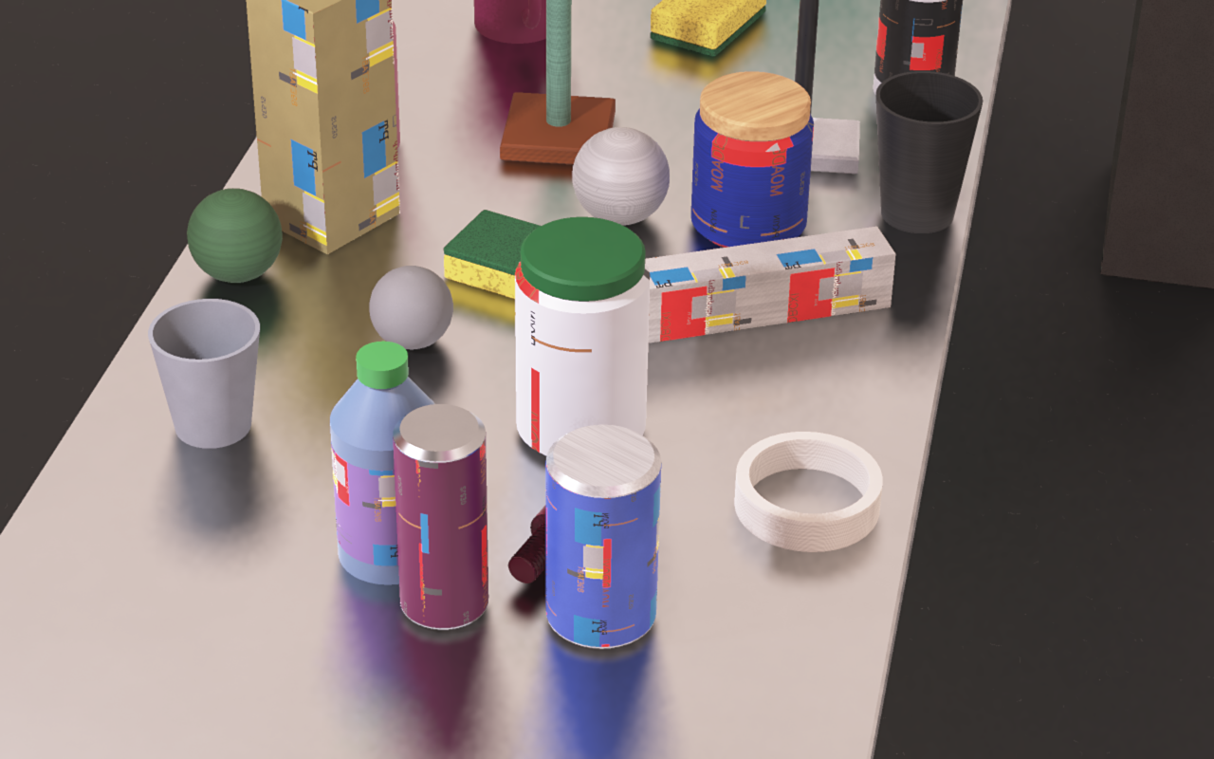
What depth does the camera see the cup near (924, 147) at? approximately 6.0 ft
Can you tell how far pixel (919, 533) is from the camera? approximately 9.1 ft
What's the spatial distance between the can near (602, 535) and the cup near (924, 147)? approximately 1.7 ft
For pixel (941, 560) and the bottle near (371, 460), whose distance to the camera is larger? pixel (941, 560)
